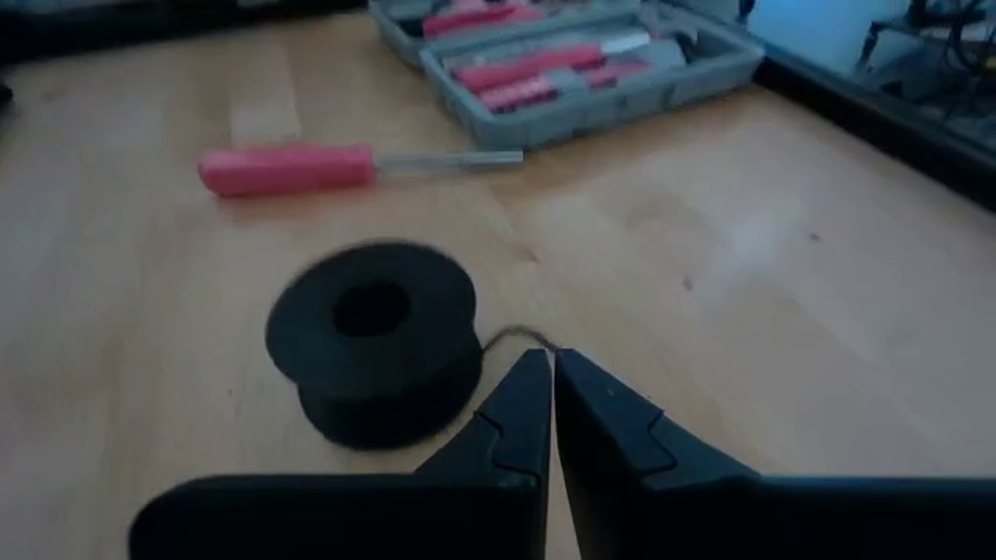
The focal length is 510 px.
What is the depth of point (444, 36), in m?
0.356
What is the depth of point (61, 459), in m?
0.167
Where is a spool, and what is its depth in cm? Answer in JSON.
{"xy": [371, 399], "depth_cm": 14.6}
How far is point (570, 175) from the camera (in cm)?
27.5
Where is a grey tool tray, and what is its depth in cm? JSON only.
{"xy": [585, 111], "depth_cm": 28.5}
